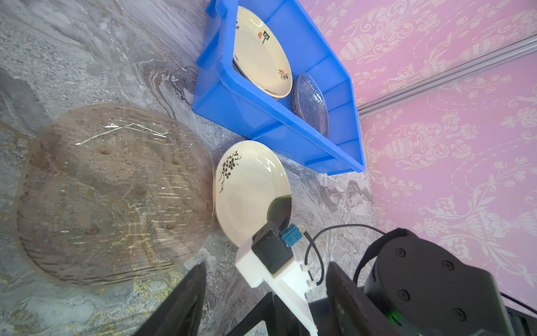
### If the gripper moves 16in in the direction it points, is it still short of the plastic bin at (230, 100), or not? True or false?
False

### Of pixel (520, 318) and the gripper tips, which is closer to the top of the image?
The gripper tips

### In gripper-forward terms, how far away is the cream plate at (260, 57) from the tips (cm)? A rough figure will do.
32cm

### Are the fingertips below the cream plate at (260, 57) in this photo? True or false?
True

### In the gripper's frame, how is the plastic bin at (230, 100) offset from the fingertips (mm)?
39mm to the left; 52mm up; 163mm forward

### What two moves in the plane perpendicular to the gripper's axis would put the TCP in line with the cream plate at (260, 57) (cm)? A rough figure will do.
1cm to the left; 10cm up

